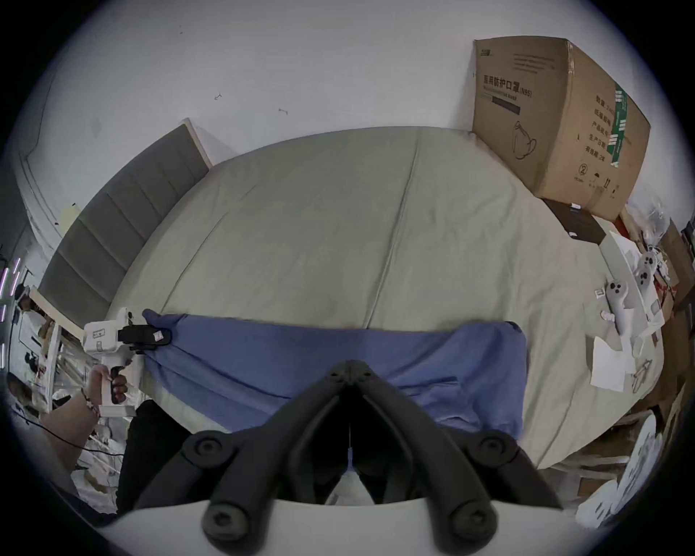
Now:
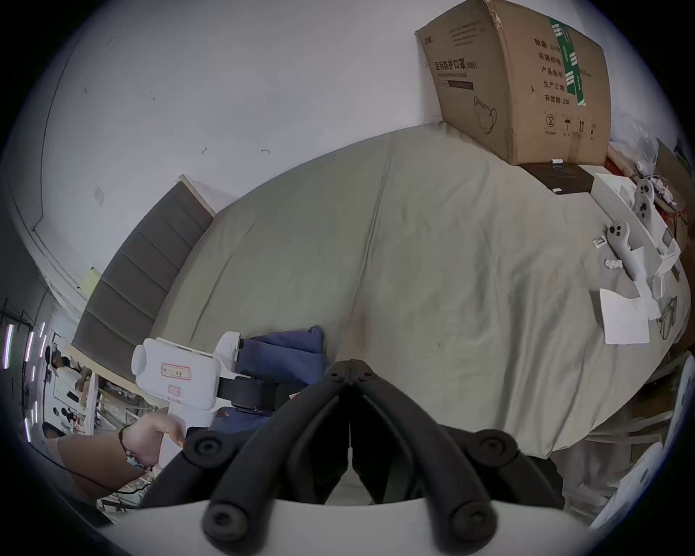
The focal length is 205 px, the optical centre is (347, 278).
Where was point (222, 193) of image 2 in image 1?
[224, 145]
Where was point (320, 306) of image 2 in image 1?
[331, 295]
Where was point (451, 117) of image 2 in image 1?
[483, 130]
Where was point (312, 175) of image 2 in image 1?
[329, 148]
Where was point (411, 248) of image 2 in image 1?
[438, 253]
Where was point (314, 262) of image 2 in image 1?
[327, 243]
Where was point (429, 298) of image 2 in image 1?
[452, 310]
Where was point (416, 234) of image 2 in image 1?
[444, 240]
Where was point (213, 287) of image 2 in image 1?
[199, 246]
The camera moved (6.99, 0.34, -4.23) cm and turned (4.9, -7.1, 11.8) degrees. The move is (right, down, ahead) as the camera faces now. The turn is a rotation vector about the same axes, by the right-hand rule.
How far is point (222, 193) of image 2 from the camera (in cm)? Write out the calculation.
Same point in image 1: (224, 145)
Lens distortion: too large to triangulate
Depth by eye ≈ 109.5 cm
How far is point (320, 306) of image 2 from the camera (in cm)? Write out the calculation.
Same point in image 1: (331, 295)
Lens distortion: small
With the camera's turn undone = (331, 295) rotated by (-4.9, 7.1, -11.8) degrees = (362, 313)
Shift in x = 362 − 320 = 42 px
Pixels from centre = 362 − 347 = 15 px
Depth = (focal length × move right − pixels from centre × move ahead) ÷ shift = (205 × 6.99 − 15 × (-4.23)) ÷ 42 = (1432.95 − (-63.45)) ÷ 42 = 1496.4 ÷ 42 = 35.6 cm
